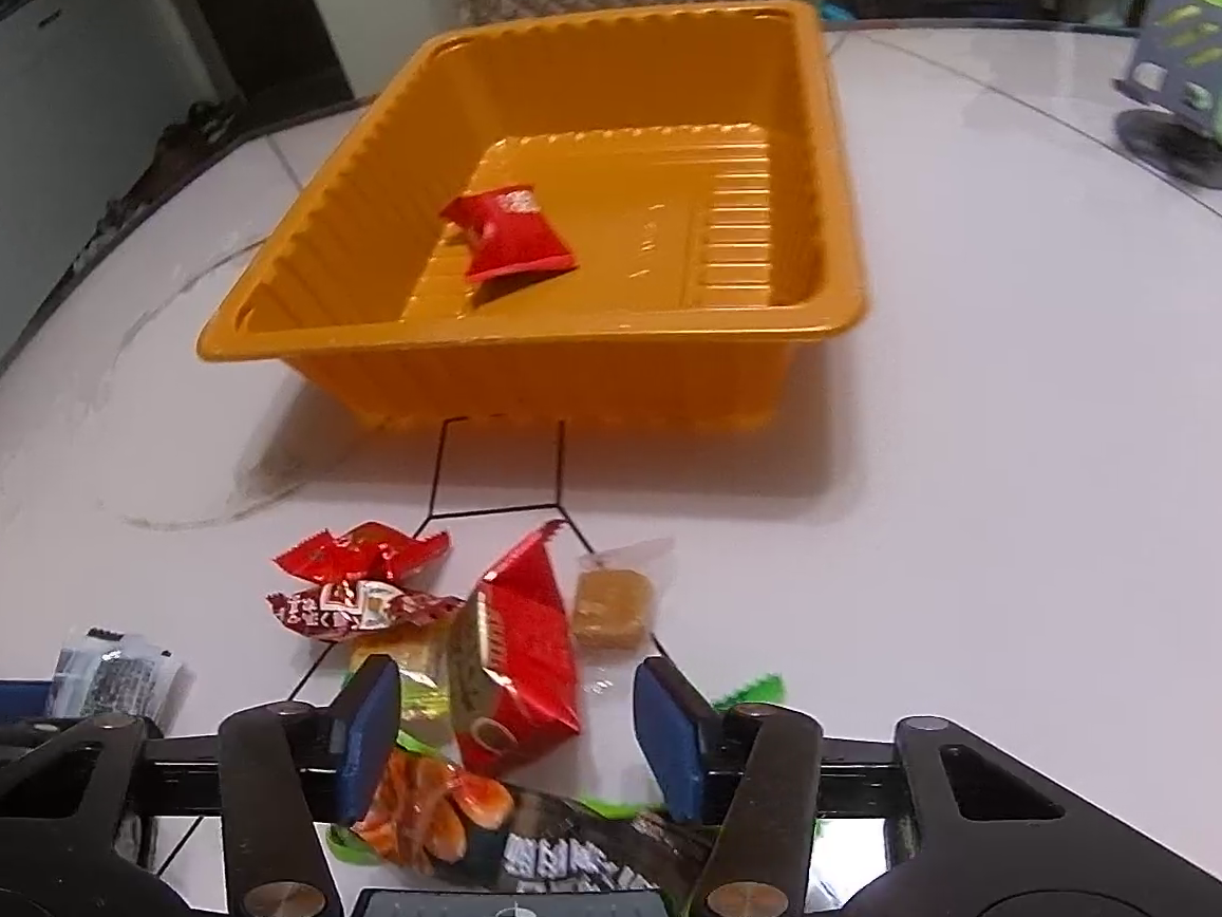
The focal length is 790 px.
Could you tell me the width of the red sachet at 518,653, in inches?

1.3 in

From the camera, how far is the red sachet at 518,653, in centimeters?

18.9 cm

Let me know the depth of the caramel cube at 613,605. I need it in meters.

0.214 m

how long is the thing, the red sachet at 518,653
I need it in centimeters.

5.2 cm

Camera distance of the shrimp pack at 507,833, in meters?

0.159 m

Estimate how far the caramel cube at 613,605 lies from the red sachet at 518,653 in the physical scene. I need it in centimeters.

3.7 cm

